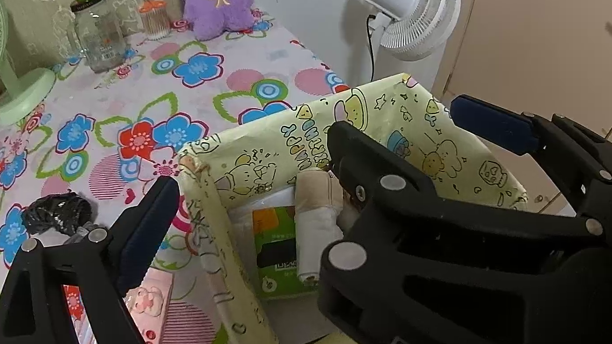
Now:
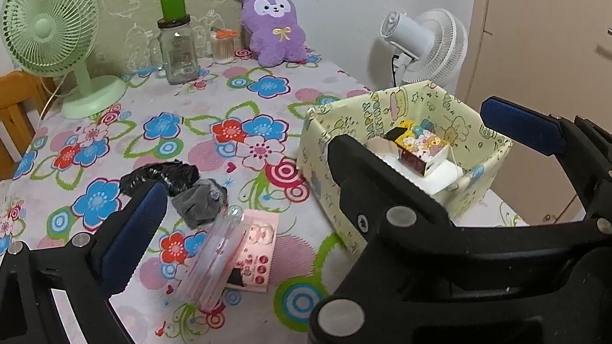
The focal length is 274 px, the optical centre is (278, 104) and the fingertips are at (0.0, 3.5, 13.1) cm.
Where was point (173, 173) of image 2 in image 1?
[62, 210]
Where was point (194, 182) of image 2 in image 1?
[80, 225]
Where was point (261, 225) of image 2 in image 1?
[149, 289]
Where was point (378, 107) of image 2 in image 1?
[314, 127]
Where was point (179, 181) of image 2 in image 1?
[69, 221]
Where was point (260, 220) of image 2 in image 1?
[149, 282]
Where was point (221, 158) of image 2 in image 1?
[121, 182]
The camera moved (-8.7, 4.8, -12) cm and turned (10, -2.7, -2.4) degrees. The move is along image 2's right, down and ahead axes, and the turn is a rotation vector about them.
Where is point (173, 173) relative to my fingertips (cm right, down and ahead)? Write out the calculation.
Match in image 1: (62, 210)
Lens distortion: too large to triangulate
Estimated depth ~ 30.2 cm
Right of the camera ~ -12.5 cm
Down from the camera ~ 8.2 cm
Offset = (right, down, depth) - fingertips = (-12.5, 8.2, 30.2) - (0.0, 3.5, 13.1) = (-12.5, 4.7, 17.1) cm
Is that point where the fingertips would close? no
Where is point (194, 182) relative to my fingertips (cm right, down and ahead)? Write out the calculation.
Match in image 1: (80, 225)
Lens distortion: too large to triangulate
Estimated depth ~ 30.5 cm
Right of the camera ~ -10.0 cm
Down from the camera ~ 9.3 cm
Offset = (right, down, depth) - fingertips = (-10.0, 9.3, 30.5) - (0.0, 3.5, 13.1) = (-10.0, 5.8, 17.4) cm
Is that point where the fingertips would close? no
